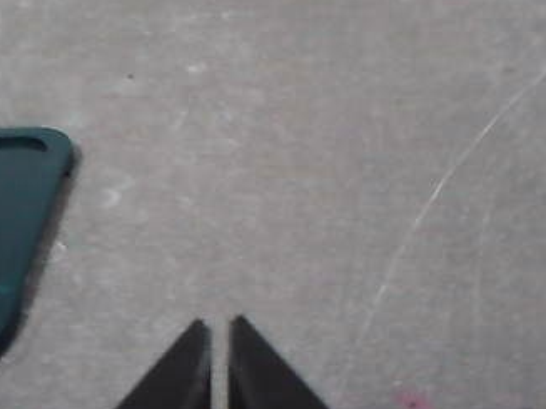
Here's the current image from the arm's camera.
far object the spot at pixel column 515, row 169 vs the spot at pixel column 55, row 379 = the spot at pixel column 515, row 169
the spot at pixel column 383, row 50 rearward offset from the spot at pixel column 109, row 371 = 8.0 in
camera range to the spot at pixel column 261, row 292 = 11.8 in
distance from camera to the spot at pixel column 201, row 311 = 11.4 in
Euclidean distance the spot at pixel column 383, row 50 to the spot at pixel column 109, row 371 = 11.2 in
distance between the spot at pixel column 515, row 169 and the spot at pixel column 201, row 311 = 6.7 in
